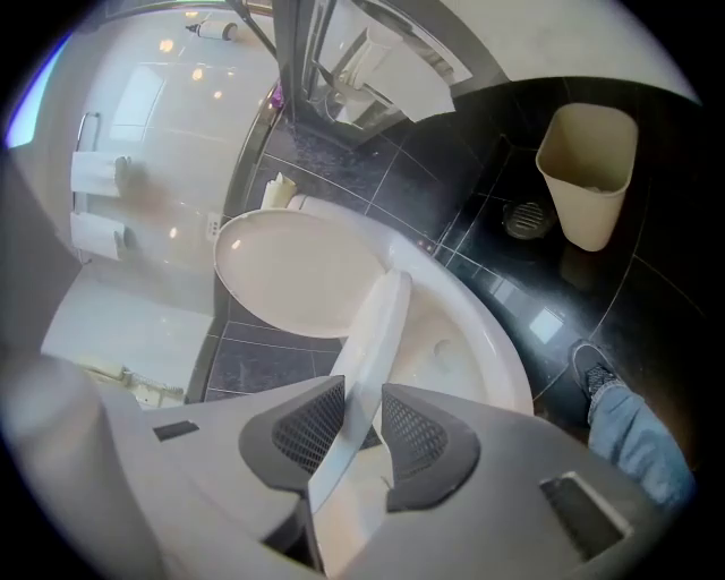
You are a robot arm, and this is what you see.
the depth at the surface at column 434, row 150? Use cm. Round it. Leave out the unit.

51

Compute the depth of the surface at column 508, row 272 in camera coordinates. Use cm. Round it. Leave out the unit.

51

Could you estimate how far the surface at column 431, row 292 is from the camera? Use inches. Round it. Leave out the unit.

12

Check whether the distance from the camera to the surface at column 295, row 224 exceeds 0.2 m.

Yes.

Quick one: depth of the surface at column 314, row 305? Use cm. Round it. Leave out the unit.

49

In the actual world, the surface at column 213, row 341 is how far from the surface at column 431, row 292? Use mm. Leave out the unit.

774

